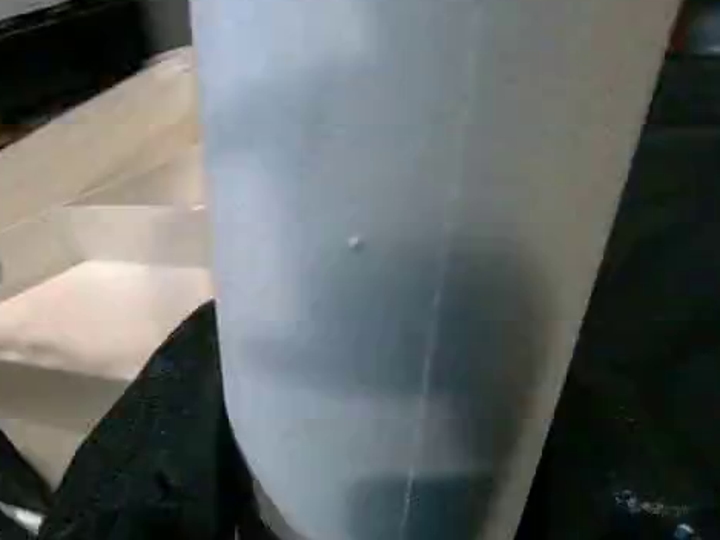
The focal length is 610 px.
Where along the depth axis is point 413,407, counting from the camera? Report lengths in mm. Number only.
61
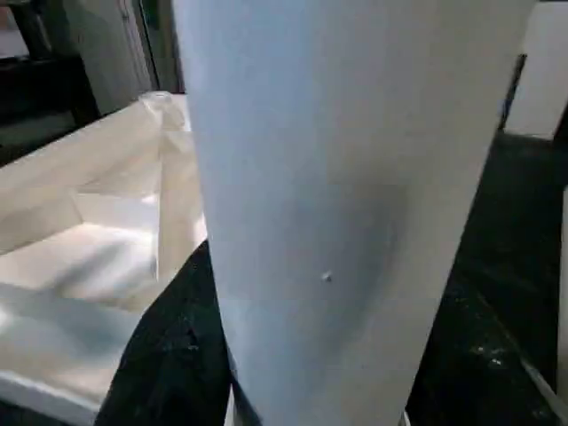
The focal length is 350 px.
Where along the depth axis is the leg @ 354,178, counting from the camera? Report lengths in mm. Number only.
46
